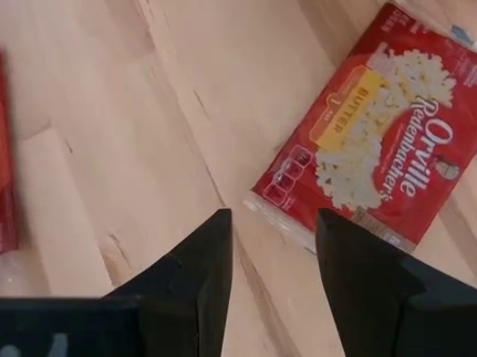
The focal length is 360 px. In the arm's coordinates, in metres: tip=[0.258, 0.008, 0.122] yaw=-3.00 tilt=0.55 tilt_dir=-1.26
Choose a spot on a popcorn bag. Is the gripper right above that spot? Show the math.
Popcorn bag: pixel (371, 163)
Going straight down, the gripper lands at: (281, 225)
Offset right in the picture ≈ 0.058 m
Offset up in the picture ≈ 0.039 m
Picture right, in the arm's axes = (cos(yaw), sin(yaw)) = (cos(-3.00), sin(-3.00)) = (-0.990, -0.141)
Picture up, in the arm's axes = (-sin(yaw), cos(yaw)) = (0.141, -0.990)
Move = offset right × picture right + offset up × picture up = 0.058 × (-0.990, -0.141) + 0.039 × (0.141, -0.990) = (-0.052, -0.047) m
New position = tip + move = (0.258, 0.008) + (-0.052, -0.047) = (0.206, -0.039) m
Distance to move = √((-0.052)² + (-0.047)²) = 0.070 m
Lined up (within 0.02 m)? 0.070 ≥ 0.02, so no
